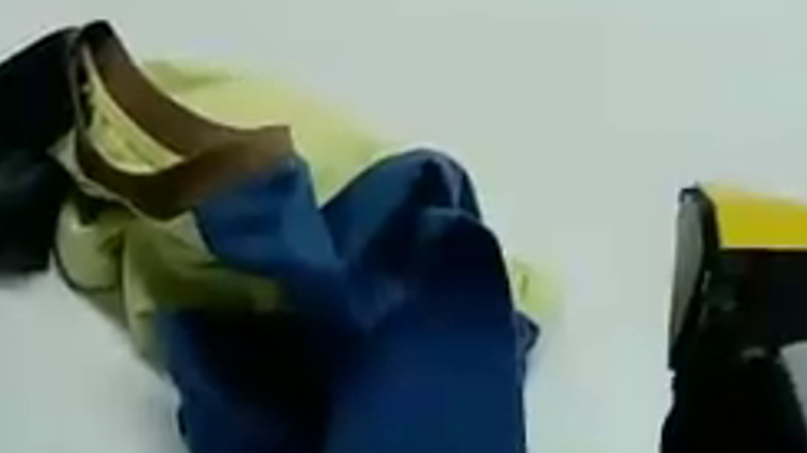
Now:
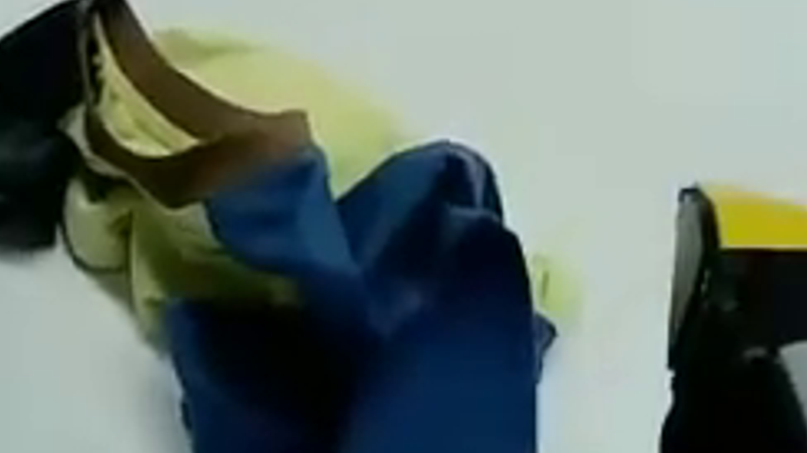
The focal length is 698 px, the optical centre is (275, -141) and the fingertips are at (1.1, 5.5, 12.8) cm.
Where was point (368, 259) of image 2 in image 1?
[351, 254]
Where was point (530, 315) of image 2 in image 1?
[511, 313]
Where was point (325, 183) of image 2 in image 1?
[309, 190]
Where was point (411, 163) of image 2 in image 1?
[390, 171]
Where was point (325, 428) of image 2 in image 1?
[312, 420]
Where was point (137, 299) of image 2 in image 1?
[129, 313]
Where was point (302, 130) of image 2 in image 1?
[284, 141]
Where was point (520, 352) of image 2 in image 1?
[503, 348]
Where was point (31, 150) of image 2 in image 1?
[22, 177]
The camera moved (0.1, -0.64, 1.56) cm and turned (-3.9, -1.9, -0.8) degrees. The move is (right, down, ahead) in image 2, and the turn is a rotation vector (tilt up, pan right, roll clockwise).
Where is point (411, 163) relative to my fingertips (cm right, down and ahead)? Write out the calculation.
Match in image 1: (390, 171)
Lens distortion: noticeable, but triangulation still works here
With the camera's turn undone = (390, 171) rotated by (3.9, 1.9, 0.8) degrees = (406, 119)
Disparity in y = 119 − 163 = -44 px
Pixels from centre = 119 − (-141) = 260 px
Depth = (focal length × move down − pixels from centre × move ahead) ÷ disparity = (698 × (-0.64) − 260 × 1.56) ÷ (-44) = (-446.72 − 405.6) ÷ (-44) = -852.32 ÷ (-44) = 19.4 cm
Right of the camera ≈ 4.1 cm
Down from the camera ≈ 9.2 cm
From the fingertips = (right, down, depth) − fingertips = (4.1, 9.2, 19.4) − (1.1, 5.5, 12.8) = (3.0, 3.7, 6.6) cm
Between the fingers? no
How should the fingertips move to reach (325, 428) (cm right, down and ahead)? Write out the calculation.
Match in image 1: (312, 420)
Lens distortion: too large to triangulate
Depth by eye ≈ 14.9 cm
Right of the camera ≈ 1.4 cm
Down from the camera ≈ 16.1 cm
From the fingertips = (right, down, depth) − fingertips = (1.4, 16.1, 14.9) − (1.1, 5.5, 12.8) = (0.3, 10.6, 2.1) cm
Between the fingers? no
